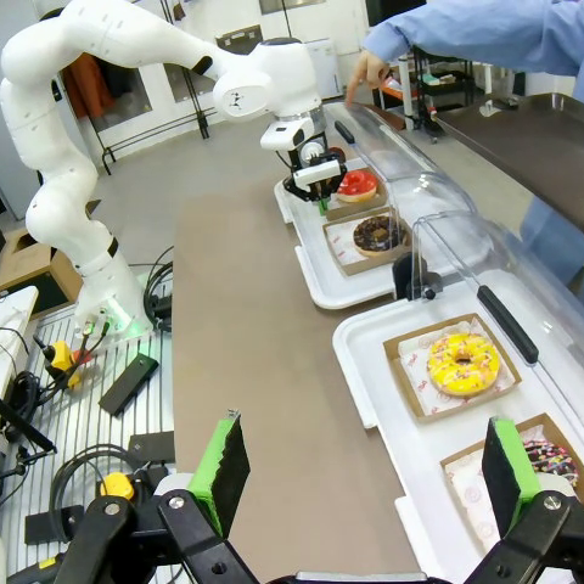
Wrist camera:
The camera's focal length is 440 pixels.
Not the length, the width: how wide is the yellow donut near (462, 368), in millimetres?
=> Approx. 93 mm.
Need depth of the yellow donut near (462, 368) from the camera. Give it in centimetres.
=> Approx. 53.9 cm.
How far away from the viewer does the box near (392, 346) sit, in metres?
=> Approx. 0.595 m.
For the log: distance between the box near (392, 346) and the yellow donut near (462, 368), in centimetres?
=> Approx. 10.3 cm.
